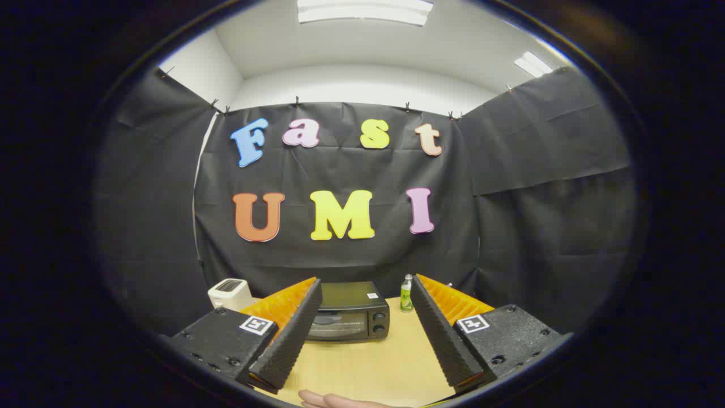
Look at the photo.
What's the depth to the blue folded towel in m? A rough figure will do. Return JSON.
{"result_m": null}
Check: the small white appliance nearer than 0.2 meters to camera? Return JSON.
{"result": false}
